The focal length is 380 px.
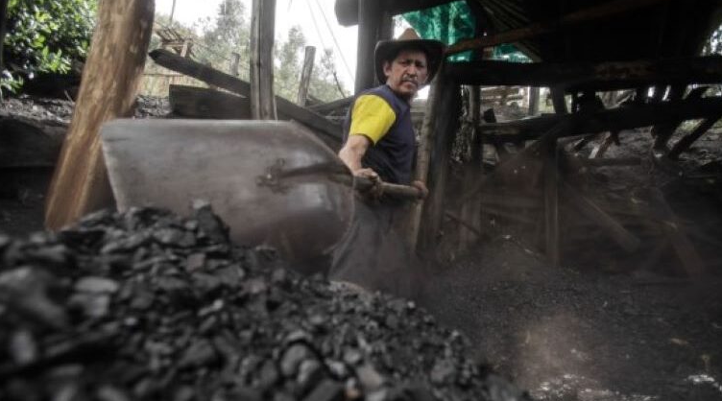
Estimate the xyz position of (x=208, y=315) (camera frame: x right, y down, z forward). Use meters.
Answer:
(-0.38, 0.29, 0.97)

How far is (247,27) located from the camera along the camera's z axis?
1148 inches

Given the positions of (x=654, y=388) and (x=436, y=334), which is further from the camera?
(x=654, y=388)

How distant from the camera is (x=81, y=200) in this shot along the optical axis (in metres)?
2.16

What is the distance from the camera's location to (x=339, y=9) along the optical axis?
11.6 feet

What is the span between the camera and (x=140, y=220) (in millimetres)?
1311

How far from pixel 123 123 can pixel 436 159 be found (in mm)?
2805

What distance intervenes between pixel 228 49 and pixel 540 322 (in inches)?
1072

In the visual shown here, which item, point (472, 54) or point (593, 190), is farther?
point (593, 190)

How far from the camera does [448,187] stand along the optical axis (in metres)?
4.81

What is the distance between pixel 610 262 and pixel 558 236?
0.81m

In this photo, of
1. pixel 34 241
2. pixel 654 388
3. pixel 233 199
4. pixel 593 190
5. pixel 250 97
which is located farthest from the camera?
pixel 593 190

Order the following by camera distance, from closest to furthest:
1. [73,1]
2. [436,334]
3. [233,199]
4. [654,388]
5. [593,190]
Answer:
1. [436,334]
2. [233,199]
3. [654,388]
4. [73,1]
5. [593,190]

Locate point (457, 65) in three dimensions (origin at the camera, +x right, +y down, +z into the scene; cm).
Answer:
(93, -131, 369)

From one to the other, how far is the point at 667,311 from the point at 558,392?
240 centimetres

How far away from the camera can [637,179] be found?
587 cm

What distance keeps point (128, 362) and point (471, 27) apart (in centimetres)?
436

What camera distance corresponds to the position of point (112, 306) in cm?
84

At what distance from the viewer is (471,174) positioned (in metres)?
4.94

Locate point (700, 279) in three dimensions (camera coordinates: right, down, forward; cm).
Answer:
(397, 92, 447)

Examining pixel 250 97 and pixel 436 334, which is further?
pixel 250 97

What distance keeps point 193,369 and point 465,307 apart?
3.19m

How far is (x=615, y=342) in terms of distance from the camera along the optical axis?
3276mm
